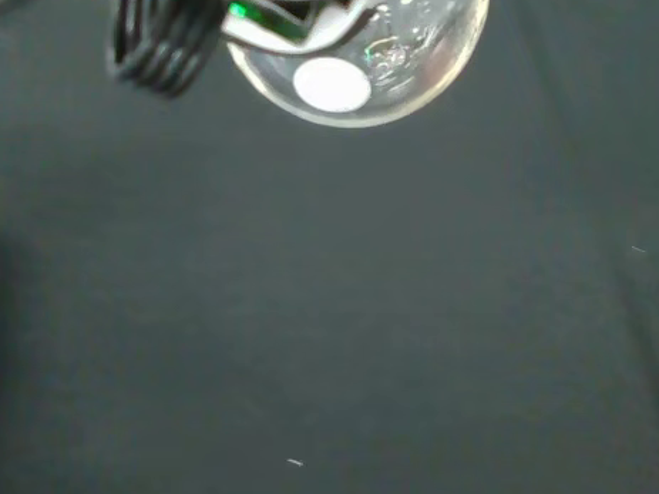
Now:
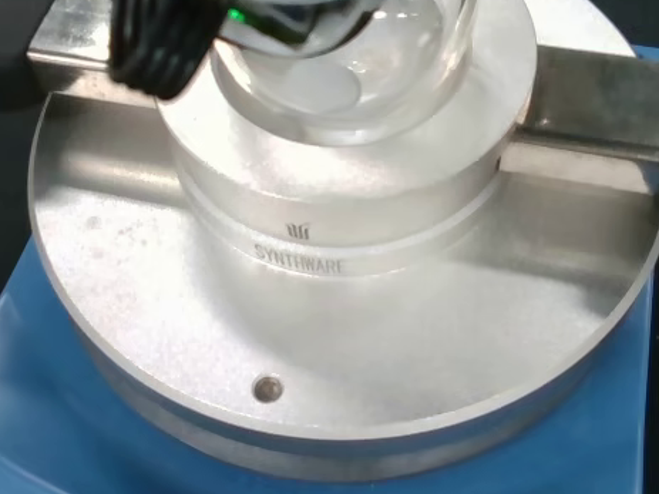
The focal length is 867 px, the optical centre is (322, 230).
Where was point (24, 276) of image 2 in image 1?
out of view
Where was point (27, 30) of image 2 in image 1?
out of view
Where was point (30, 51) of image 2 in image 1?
out of view
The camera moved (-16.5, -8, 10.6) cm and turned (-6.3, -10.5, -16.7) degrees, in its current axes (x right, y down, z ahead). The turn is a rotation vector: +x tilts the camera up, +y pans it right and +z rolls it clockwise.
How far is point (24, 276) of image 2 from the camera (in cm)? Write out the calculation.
Same point in image 1: out of view, so can't triangulate
Depth ≈ 22.0 cm
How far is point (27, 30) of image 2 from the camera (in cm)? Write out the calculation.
Same point in image 1: out of view, so can't triangulate
Depth ≈ 18.3 cm
